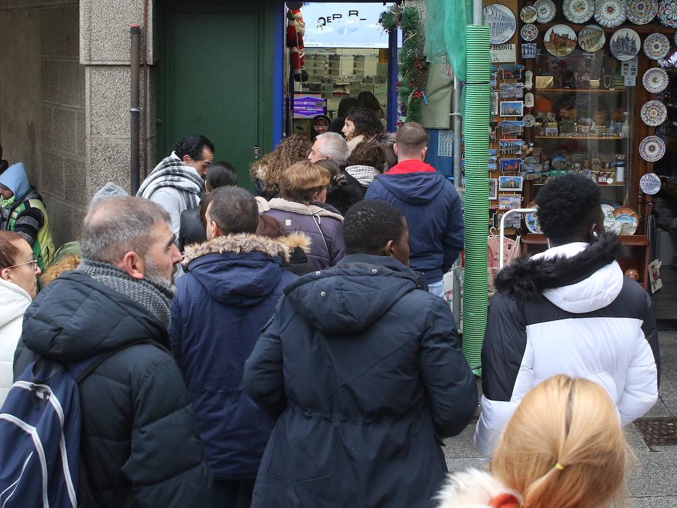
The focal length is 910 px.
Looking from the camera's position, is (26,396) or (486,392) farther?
(486,392)

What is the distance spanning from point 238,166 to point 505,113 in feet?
8.08

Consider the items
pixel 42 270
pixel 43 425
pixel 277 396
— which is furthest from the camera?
pixel 42 270

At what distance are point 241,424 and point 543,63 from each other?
16.8 ft

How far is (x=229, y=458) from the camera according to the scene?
3476 mm

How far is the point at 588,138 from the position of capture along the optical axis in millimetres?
7804

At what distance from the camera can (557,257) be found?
317 cm

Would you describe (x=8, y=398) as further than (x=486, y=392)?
No

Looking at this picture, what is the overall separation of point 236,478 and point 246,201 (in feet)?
3.68

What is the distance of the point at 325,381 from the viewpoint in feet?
9.50

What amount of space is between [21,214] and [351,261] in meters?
5.40

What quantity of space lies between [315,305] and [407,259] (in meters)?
0.54

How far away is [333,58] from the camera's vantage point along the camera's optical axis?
8.91 metres

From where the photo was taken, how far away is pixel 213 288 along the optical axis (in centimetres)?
343

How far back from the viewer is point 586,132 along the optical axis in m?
7.79

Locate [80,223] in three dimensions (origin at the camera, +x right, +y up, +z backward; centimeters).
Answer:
(-237, 28, -843)

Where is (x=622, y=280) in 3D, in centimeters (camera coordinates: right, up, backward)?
(101, -9, -322)

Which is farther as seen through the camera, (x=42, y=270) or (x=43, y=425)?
(x=42, y=270)

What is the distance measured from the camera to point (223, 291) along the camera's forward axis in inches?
135

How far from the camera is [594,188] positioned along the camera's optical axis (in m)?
3.30

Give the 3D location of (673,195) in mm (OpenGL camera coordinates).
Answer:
(3438, 604, -9328)

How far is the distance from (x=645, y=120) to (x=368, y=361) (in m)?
5.64

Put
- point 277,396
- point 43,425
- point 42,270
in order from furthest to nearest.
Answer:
point 42,270 > point 277,396 > point 43,425
